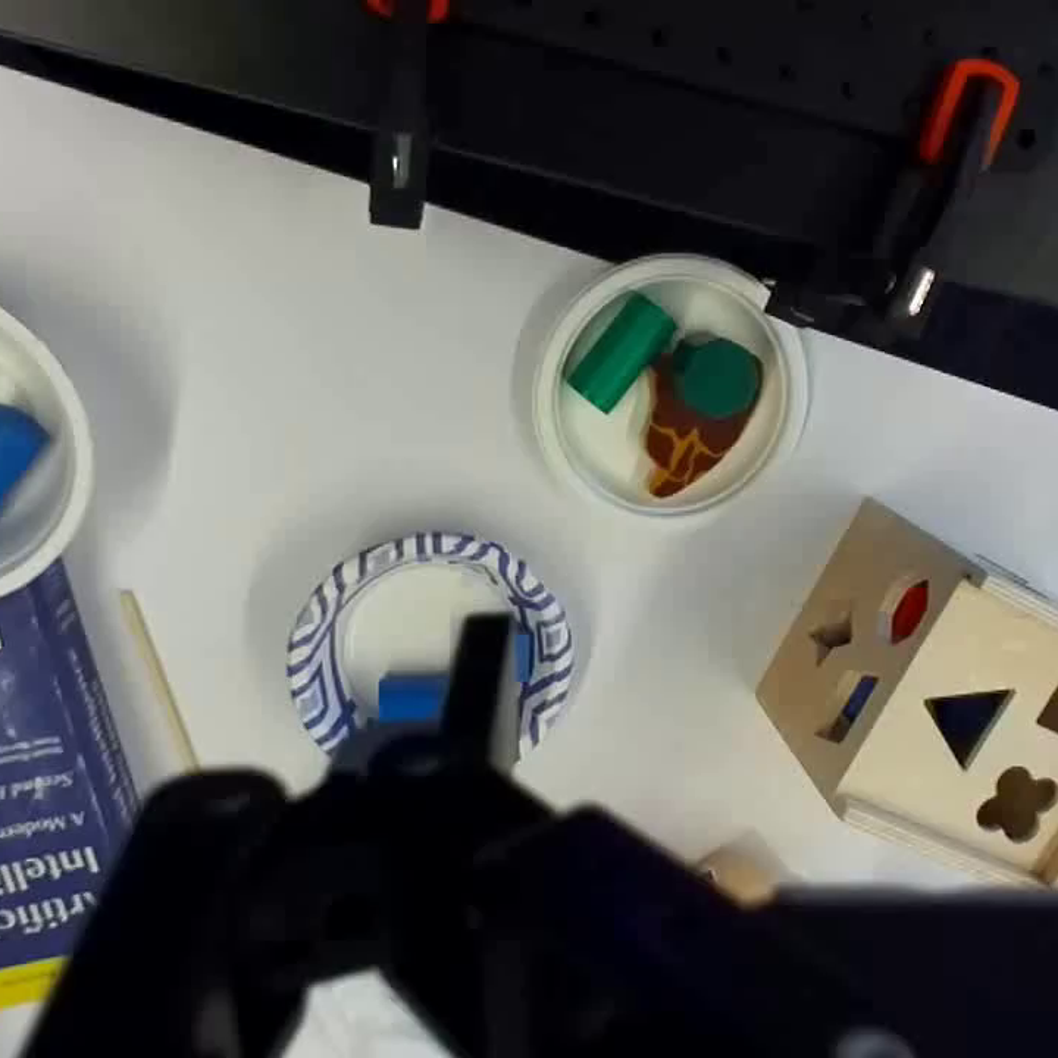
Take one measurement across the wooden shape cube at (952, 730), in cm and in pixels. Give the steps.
Real size ~ 14.3 cm
Opposite edges: (895, 840), (1029, 586)
Apparent size = sqrt((1029 - 895)**2 + (840 - 586)**2) = 287 px
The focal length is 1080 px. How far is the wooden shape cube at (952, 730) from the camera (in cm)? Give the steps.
Distance from the camera = focal length * real size / apparent size = 1080 * 14.3 / 287 = 53.8 cm
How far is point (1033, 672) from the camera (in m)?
0.540
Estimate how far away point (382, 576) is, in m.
0.584
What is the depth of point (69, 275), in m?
0.531
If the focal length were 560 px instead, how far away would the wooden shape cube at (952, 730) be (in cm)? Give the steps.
Distance from the camera = focal length * real size / apparent size = 560 * 14.3 / 287 = 27.9 cm
